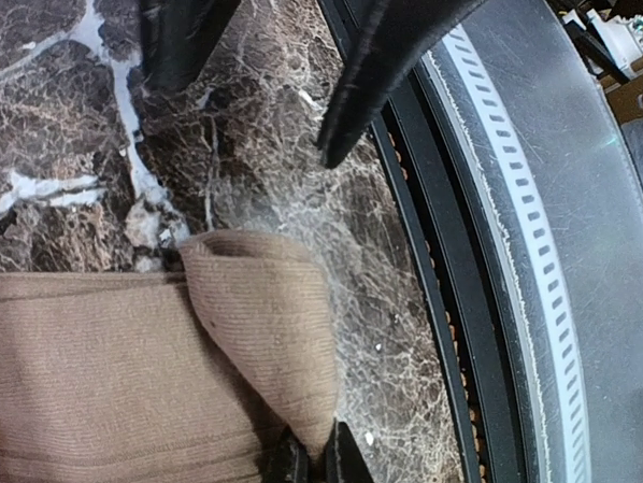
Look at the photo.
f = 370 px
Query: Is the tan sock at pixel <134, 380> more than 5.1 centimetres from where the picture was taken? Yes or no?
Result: yes
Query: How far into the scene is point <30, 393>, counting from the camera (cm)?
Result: ~6.4 centimetres
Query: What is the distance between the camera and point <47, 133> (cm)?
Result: ~9.2 centimetres
